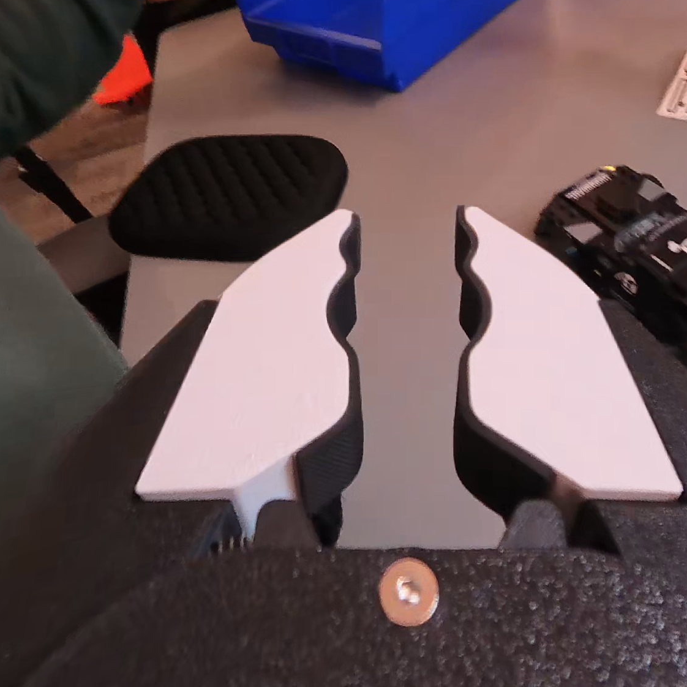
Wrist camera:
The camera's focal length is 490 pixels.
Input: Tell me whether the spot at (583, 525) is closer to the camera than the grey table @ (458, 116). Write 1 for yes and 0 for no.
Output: 1
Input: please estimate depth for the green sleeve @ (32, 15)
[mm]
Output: 376 mm.
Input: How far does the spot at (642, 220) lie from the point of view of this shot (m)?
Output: 0.246 m.
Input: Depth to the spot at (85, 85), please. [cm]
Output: 42.4 cm.
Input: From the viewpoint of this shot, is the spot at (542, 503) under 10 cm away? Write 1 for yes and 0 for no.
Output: 1
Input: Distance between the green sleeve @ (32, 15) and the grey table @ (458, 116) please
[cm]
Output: 34.4 cm.
